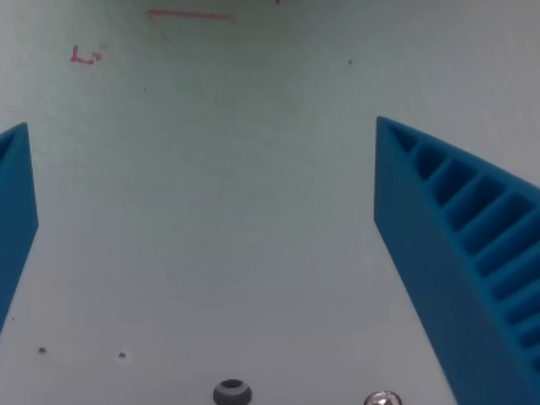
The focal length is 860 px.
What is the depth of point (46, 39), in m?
0.315
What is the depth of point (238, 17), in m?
0.312
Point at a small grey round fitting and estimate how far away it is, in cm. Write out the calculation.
Pixel: (231, 392)
Edges: (212, 394), (251, 394)
Size in pixels = 251 - 212 = 39 px
Physical size ≈ 1.5 cm
Distance from the camera = focal length × physical size / size in pixels = 860 × 1.5 / 39 = 33.1 cm
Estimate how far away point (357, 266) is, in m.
0.340
